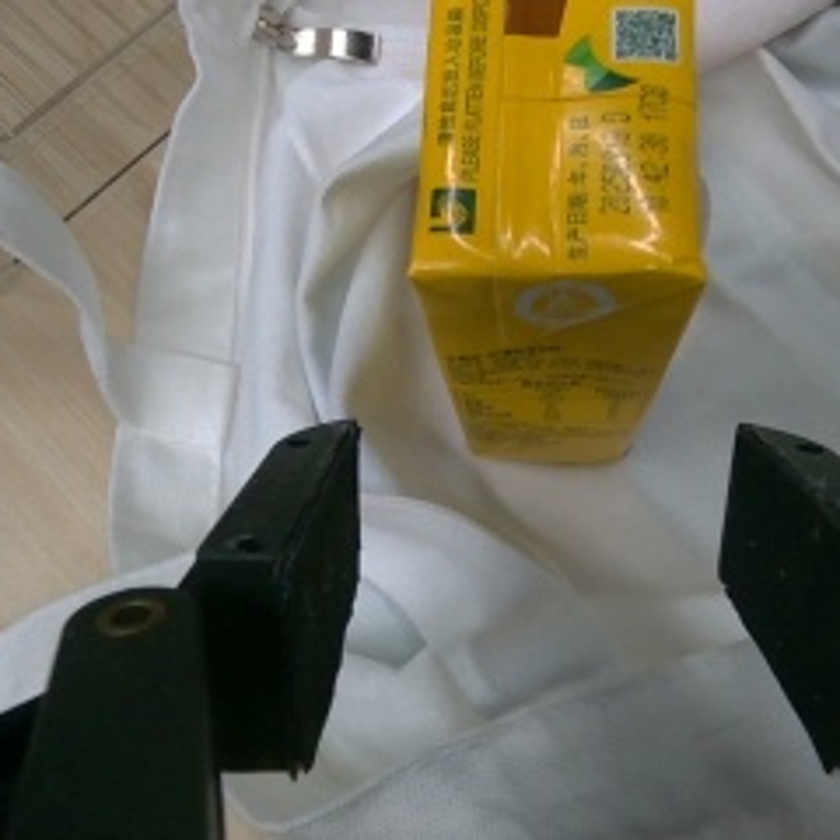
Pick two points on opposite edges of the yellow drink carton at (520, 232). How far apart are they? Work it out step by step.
True size ≈ 3.8 cm
Edge pixels: (414, 232), (701, 232)
Size in pixels = 701 - 414 = 287 px
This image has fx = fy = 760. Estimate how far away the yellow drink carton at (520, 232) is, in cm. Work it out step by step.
Distance = focal length · true size / size in pixels = 760 · 3.8 / 287 = 10.1 cm
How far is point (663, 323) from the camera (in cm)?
11.2
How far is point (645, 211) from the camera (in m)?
0.10
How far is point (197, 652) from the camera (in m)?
0.06
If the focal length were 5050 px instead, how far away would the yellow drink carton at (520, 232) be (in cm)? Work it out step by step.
Distance = focal length · true size / size in pixels = 5050 · 3.8 / 287 = 66.9 cm
